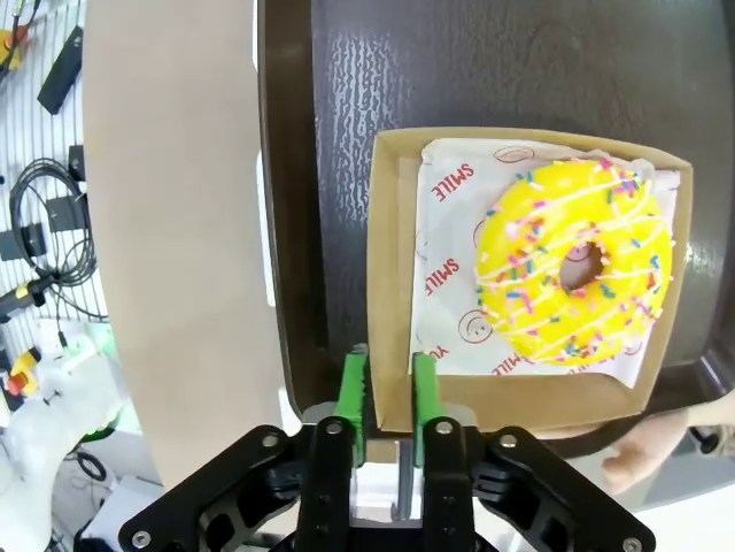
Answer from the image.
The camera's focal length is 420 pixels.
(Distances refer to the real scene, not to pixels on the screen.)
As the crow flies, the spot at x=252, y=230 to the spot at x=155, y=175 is 131 mm.
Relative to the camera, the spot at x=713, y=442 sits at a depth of 909 mm.
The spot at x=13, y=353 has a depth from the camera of 693 mm.
